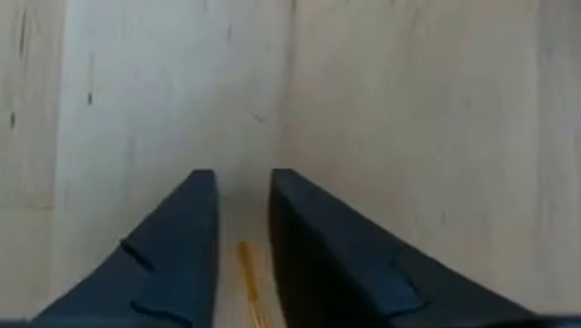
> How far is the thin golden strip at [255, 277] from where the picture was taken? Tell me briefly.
Roughly 11 cm.
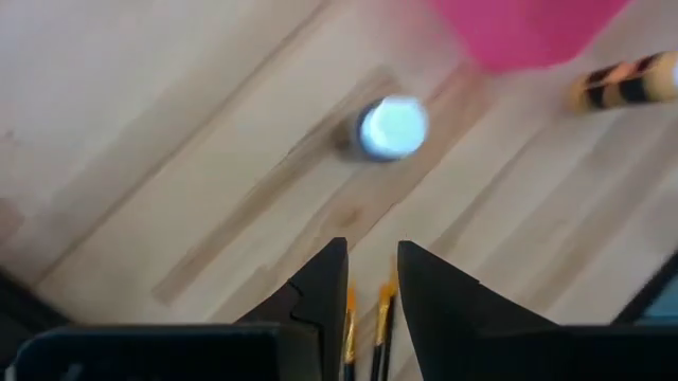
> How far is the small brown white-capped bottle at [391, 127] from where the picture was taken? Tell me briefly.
Roughly 16 cm.
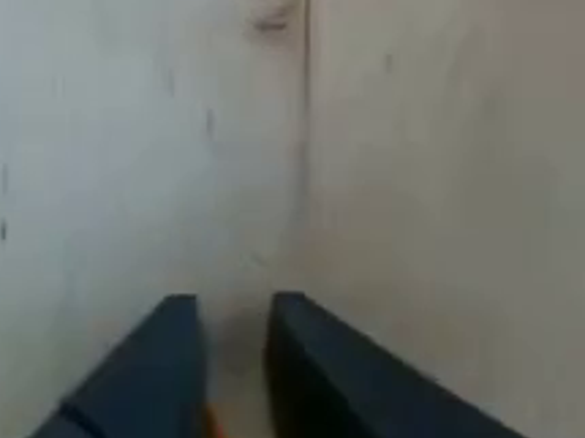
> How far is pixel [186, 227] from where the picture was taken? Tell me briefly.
Roughly 10 cm.
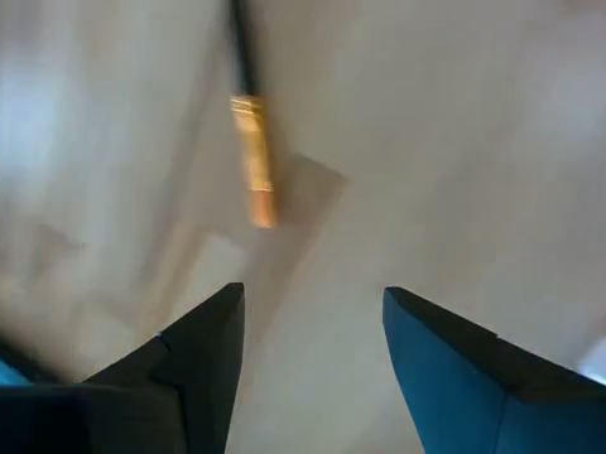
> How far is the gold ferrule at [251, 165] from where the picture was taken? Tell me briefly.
Roughly 18 cm.
